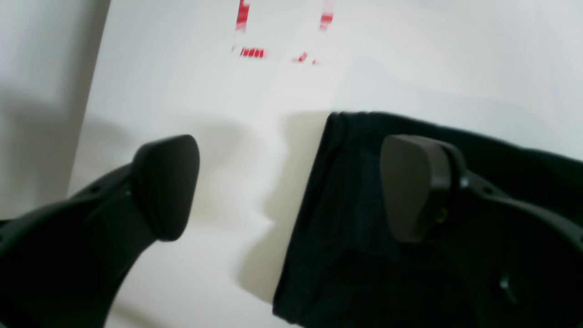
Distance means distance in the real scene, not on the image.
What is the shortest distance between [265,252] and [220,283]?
0.156 ft

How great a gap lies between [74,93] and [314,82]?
0.341 metres

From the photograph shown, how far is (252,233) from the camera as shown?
0.659ft

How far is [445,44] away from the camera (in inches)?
7.21

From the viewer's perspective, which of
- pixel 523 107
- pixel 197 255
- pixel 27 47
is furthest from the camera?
pixel 27 47

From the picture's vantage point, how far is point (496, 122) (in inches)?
6.72

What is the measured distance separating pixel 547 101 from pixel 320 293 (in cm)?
20.7

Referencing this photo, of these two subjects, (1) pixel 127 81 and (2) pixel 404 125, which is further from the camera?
(1) pixel 127 81

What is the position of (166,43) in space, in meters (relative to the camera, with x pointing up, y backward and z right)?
(0.120, -0.238, -0.126)

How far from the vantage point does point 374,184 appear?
6.92 inches

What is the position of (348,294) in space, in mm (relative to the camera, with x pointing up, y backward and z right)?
(-93, -178, 38)

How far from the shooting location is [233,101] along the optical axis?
21.6cm

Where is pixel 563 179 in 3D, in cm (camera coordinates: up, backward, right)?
(-0.8, -15.6, 17.1)

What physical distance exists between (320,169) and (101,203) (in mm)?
145

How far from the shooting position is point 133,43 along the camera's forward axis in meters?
0.245

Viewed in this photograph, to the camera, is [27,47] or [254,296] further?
[27,47]

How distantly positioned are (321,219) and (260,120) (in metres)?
0.096

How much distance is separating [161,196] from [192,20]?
0.725 ft

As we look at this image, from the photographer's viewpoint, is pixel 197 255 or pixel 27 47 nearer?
pixel 197 255

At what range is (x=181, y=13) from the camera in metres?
0.237

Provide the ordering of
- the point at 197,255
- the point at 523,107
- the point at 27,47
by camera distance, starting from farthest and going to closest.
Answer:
the point at 27,47
the point at 197,255
the point at 523,107

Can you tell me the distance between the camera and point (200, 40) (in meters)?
0.230

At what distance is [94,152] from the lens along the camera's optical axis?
0.801 feet
